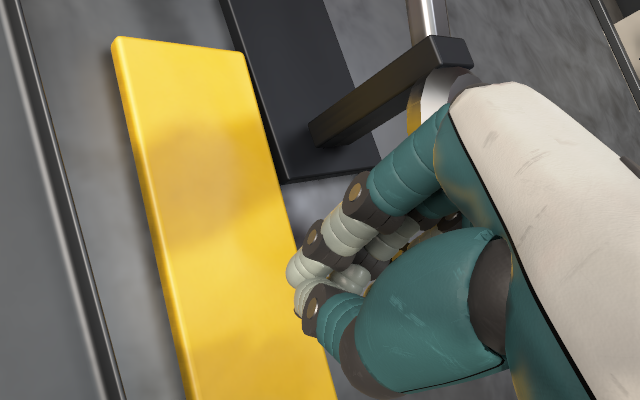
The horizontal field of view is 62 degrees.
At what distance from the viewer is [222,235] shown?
30.7 centimetres

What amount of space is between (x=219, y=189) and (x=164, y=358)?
3.92 inches

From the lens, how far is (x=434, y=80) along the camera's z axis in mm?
294

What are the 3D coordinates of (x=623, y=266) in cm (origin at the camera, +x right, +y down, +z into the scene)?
(4.3, 0.9, 7.5)

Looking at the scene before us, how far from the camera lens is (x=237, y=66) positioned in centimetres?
35.8

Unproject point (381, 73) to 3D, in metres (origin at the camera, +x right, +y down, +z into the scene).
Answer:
(0.038, -0.078, 0.327)

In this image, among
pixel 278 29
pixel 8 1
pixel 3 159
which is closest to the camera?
pixel 3 159

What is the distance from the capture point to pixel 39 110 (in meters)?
0.266

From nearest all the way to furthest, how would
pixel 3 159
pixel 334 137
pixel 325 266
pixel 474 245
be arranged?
pixel 474 245 → pixel 325 266 → pixel 3 159 → pixel 334 137

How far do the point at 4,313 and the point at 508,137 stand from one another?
22.9cm

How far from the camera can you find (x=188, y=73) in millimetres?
331

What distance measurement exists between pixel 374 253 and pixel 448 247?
8.9 centimetres

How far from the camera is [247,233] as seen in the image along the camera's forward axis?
319mm

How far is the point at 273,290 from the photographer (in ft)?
1.038

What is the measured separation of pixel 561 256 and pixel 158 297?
243 millimetres

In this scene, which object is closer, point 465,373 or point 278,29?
point 465,373

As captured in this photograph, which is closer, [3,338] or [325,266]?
[325,266]

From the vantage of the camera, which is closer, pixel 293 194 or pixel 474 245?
pixel 474 245

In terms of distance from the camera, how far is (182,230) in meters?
0.293

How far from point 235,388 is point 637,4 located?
5022 mm

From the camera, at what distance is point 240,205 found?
1.057ft

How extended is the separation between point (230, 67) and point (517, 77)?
0.437 meters

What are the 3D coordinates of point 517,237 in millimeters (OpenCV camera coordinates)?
(34, 7, 93)
